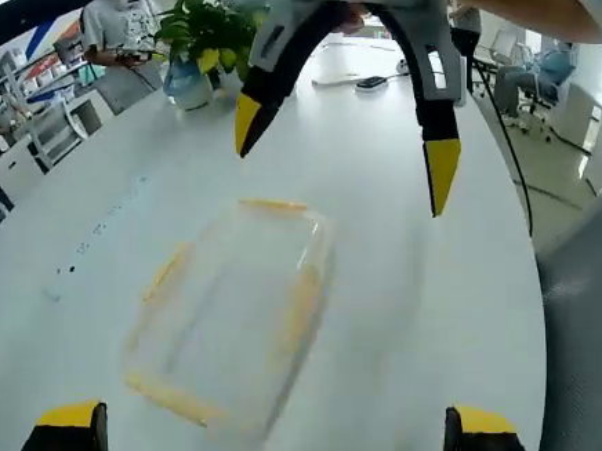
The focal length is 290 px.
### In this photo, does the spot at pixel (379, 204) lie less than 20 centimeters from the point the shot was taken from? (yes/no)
No

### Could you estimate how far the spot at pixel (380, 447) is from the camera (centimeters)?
15.9 centimeters

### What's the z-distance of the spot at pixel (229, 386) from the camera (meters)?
0.204 meters

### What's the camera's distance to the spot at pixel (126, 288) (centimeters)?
29.2 centimeters

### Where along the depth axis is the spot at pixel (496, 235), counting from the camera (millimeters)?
298 millimeters

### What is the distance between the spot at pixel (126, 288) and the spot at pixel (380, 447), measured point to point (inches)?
12.2 inches

